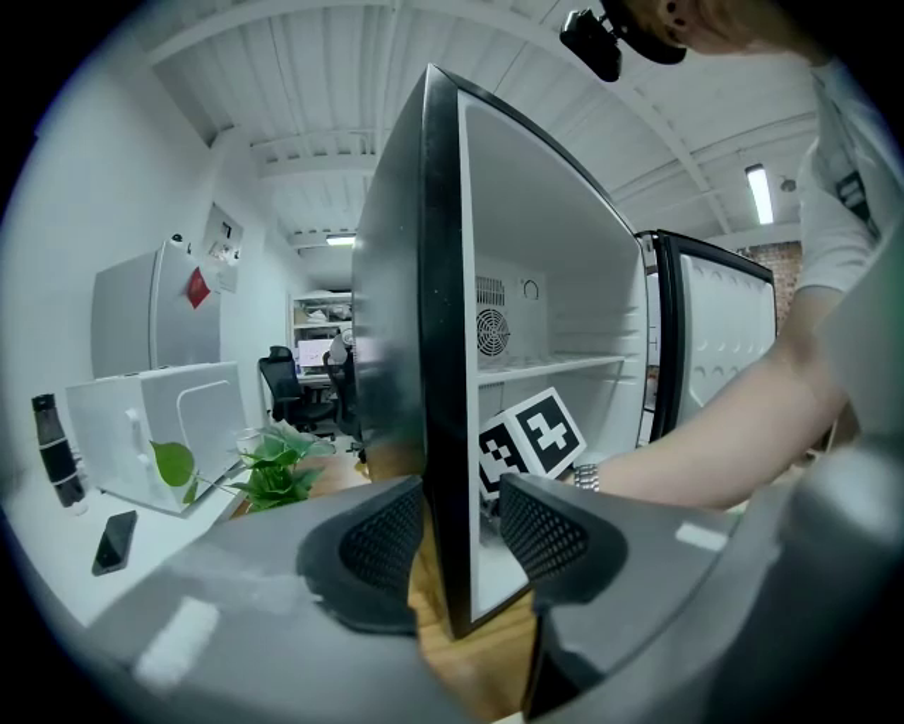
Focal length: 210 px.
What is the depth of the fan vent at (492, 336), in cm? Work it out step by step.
True size ≈ 8.2 cm
Endpoints: (491, 308), (494, 355)
Size in the image = √((494 - 491)² + (355 - 308)²) = 47 px
Depth = focal length × true size / size in the image = 210 × 8.2 / 47 = 36.6 cm
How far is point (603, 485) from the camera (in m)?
0.15
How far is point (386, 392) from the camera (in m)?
0.13
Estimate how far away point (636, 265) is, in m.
0.29
